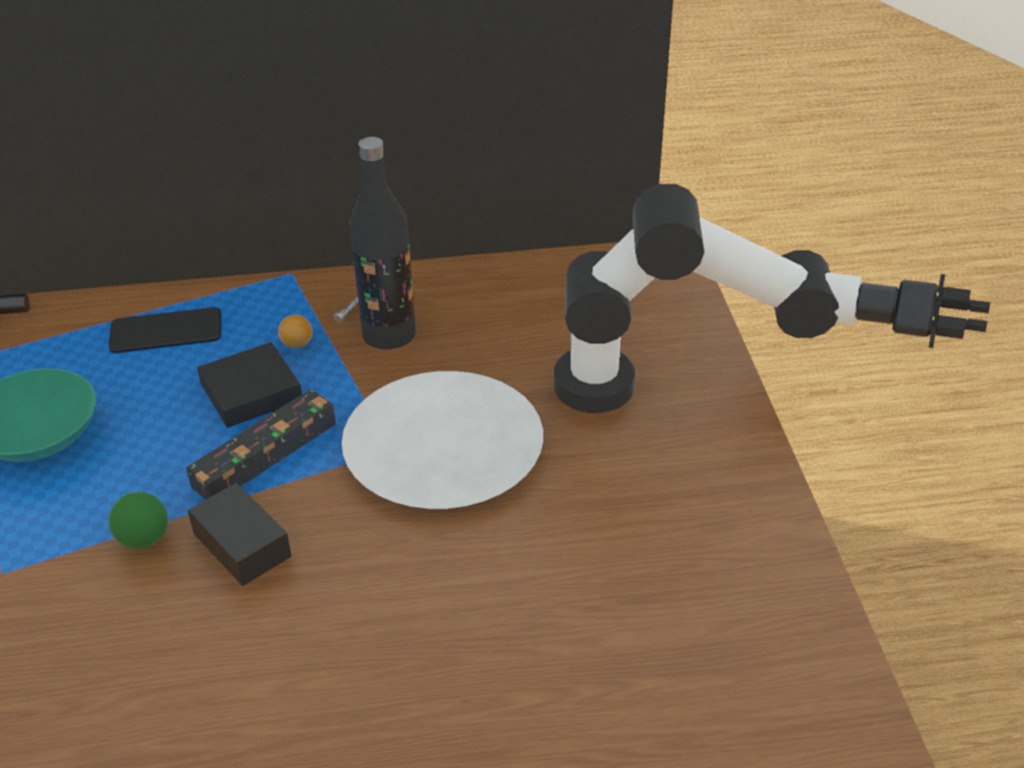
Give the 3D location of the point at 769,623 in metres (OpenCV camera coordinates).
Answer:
(0.280, 0.260, 1.342)

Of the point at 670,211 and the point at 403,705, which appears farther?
the point at 670,211

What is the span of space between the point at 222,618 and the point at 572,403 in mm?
521

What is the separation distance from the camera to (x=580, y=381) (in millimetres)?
1599

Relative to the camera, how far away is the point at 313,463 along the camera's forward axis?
153.9 cm

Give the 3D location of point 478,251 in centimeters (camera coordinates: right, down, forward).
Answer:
(-6.0, -23.8, 221.9)

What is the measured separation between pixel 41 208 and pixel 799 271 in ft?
4.096

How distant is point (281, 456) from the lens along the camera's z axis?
1.540 m

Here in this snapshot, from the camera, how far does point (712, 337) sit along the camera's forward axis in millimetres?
1722

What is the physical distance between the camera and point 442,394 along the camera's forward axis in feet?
5.320

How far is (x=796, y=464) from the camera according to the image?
1.528m

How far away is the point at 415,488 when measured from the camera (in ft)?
4.891

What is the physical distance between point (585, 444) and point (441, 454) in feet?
0.598

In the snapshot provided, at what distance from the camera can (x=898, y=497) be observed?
8.679 ft

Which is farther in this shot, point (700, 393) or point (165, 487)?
point (700, 393)

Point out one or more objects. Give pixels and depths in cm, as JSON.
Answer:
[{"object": "box", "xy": [249, 384], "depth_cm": 160.9}, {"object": "bowl", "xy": [42, 412], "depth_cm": 161.0}]

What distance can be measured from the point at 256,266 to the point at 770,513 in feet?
3.606

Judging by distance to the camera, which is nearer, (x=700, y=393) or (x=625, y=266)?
(x=625, y=266)
